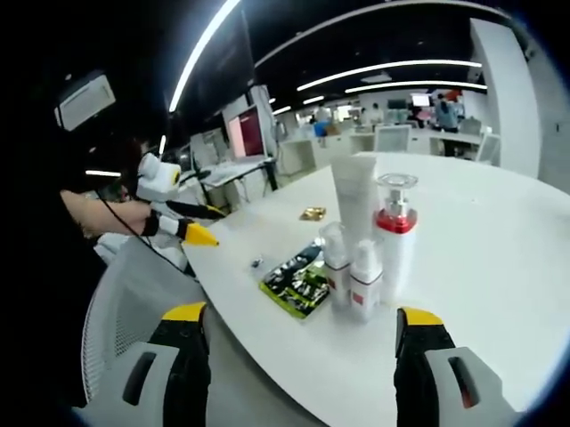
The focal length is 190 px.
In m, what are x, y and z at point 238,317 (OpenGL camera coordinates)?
(-0.088, -0.148, -0.251)

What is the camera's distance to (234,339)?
0.232 metres

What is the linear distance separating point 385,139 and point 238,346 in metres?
1.922

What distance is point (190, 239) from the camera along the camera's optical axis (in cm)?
23.4

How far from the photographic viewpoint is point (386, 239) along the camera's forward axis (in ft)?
0.553

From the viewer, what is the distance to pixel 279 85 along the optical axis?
4.036 m

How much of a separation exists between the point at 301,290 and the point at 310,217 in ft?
0.801

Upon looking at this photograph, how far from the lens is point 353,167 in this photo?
177mm

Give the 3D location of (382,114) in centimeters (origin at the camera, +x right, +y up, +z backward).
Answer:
(224.0, 274.8, -390.2)

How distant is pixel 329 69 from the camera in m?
3.451

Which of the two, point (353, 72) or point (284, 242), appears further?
point (353, 72)

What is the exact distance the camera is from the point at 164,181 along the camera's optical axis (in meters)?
0.245

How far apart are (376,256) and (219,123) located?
4.985 m

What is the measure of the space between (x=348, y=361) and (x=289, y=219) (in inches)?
15.44

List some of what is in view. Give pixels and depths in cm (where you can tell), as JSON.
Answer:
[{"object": "small clear sachet", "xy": [256, 262]}, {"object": "tall white tube", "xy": [354, 200], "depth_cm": 18.9}, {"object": "red collar", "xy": [395, 222], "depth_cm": 15.9}, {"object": "white mesh chair", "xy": [134, 294]}, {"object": "gold packet", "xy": [312, 213], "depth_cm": 50.6}]

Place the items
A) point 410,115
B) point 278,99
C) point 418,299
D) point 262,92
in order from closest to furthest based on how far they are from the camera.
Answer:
point 418,299 < point 410,115 < point 262,92 < point 278,99

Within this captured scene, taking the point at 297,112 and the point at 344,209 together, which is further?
the point at 297,112

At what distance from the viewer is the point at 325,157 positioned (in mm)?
2837
